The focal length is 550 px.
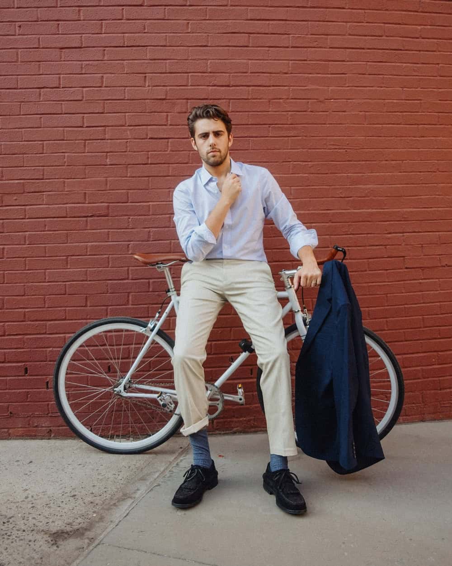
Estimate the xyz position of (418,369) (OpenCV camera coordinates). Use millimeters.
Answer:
(1405, 632, 3988)

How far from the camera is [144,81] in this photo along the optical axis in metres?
3.72

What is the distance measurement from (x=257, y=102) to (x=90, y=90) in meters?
1.14

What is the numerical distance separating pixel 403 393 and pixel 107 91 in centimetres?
279

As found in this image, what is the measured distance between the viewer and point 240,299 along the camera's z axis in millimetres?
3113

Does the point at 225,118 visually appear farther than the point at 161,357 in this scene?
No

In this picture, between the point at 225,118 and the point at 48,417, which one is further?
the point at 48,417

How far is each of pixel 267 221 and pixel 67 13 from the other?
1946 millimetres

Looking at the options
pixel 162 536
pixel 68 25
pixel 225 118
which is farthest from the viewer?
pixel 68 25

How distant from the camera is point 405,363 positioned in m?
3.97

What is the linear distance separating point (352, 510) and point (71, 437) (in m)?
2.05

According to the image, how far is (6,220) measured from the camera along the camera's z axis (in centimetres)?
376

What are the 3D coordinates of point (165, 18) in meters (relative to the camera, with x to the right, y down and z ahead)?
(-0.41, -1.79, 3.70)

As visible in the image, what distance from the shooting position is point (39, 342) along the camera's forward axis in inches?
150

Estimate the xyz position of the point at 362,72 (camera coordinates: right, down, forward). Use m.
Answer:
(0.96, -1.48, 3.84)

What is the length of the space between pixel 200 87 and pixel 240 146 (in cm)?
49

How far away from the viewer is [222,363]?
384 cm

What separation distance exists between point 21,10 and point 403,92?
106 inches

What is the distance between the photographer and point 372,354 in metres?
3.95

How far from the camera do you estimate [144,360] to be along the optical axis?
12.5 ft

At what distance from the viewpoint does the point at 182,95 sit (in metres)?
3.73

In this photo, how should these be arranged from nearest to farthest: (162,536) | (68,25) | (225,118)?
(162,536) → (225,118) → (68,25)
